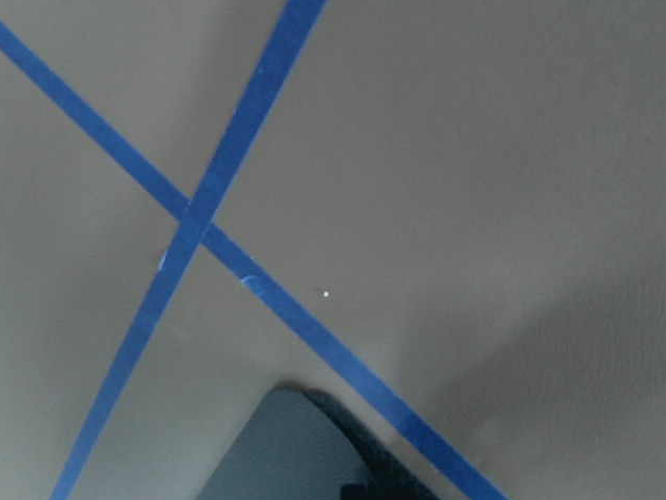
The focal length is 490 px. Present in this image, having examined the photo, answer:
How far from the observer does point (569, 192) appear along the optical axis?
11.3 cm

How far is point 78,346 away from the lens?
0.728ft

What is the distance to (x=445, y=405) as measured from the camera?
5.68 inches

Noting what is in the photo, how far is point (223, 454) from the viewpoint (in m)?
0.196

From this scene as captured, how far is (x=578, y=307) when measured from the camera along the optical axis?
120mm

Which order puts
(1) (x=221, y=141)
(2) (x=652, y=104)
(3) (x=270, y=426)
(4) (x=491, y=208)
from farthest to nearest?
1. (3) (x=270, y=426)
2. (1) (x=221, y=141)
3. (4) (x=491, y=208)
4. (2) (x=652, y=104)

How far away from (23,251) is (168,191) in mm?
99

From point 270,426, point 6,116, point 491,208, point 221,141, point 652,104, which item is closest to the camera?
point 652,104

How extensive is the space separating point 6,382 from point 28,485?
7.3 cm

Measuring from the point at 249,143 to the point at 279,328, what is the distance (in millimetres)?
61

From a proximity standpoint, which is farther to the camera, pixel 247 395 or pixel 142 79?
pixel 247 395

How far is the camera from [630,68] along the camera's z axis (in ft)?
0.332

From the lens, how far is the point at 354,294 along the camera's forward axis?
0.148 m

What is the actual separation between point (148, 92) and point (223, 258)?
61 millimetres

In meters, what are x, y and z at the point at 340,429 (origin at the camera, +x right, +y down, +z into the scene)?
(0.003, 0.060, 0.163)

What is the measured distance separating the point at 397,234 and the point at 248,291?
2.33 inches

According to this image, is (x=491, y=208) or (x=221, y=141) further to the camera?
(x=221, y=141)

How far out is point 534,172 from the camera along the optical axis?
0.115 metres

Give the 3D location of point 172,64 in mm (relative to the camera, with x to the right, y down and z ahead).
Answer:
(-51, -59, 154)

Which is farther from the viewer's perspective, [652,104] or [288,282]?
[288,282]

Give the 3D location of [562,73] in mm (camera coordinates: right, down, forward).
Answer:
(51, -39, 107)

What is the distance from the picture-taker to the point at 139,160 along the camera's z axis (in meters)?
0.172

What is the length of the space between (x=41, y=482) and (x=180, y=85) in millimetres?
254
